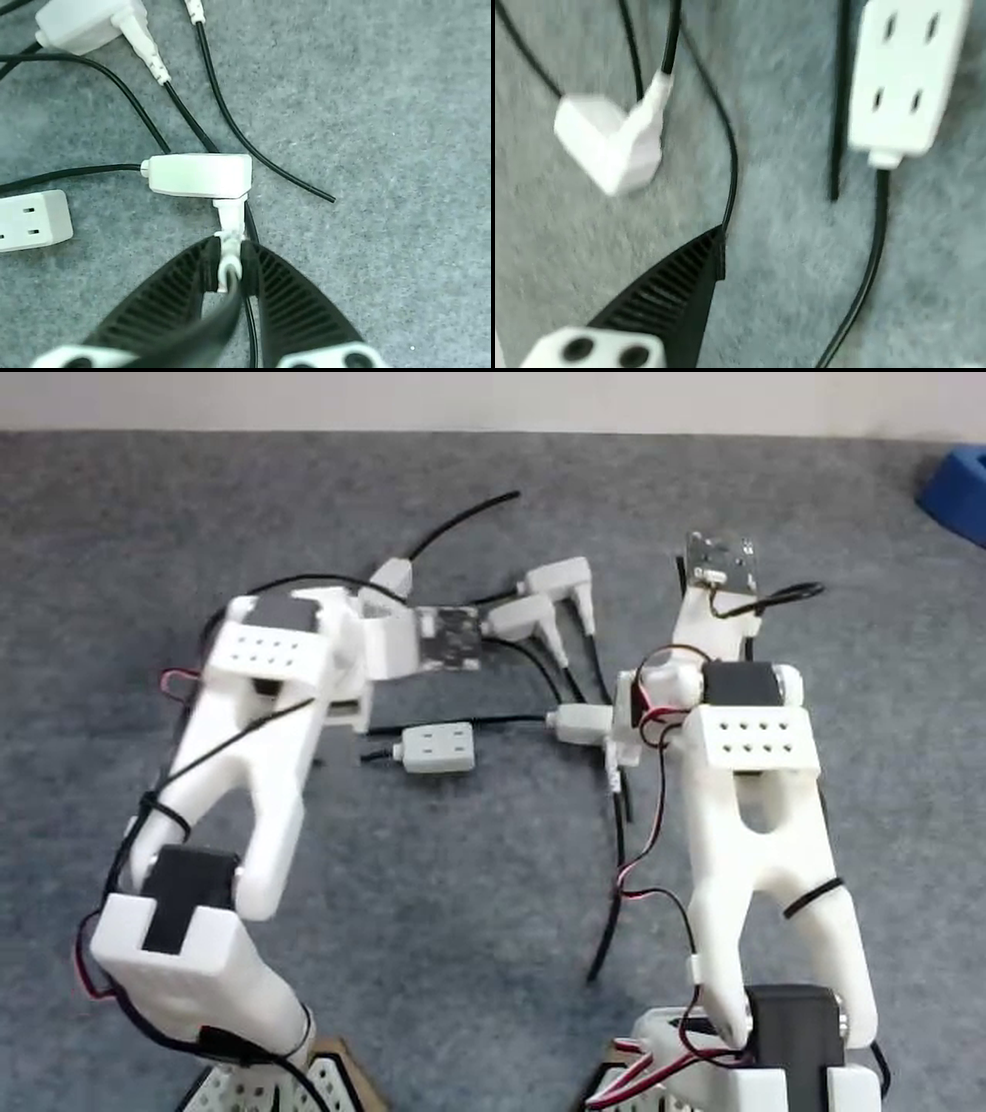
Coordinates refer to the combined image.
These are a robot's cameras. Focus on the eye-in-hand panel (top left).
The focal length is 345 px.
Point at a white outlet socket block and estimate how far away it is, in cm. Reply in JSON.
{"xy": [30, 222], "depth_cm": 18.3}
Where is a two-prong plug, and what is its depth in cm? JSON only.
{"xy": [201, 174], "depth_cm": 16.6}
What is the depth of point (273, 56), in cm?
19.0
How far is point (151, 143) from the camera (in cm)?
19.7
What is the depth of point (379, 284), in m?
0.193
